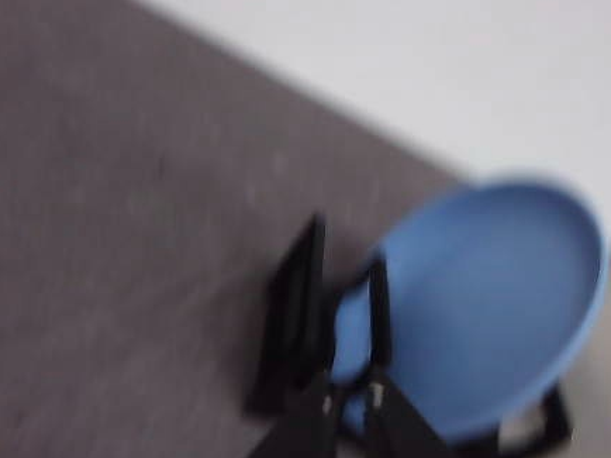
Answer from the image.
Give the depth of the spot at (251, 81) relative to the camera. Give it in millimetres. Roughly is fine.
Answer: Roughly 717 mm.
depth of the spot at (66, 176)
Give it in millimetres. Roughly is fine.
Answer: Roughly 467 mm.
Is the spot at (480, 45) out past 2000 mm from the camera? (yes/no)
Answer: No.
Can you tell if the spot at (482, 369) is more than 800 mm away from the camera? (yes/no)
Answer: No.
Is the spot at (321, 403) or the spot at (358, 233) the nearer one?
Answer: The spot at (321, 403).
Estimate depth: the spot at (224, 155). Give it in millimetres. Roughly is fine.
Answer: Roughly 585 mm.
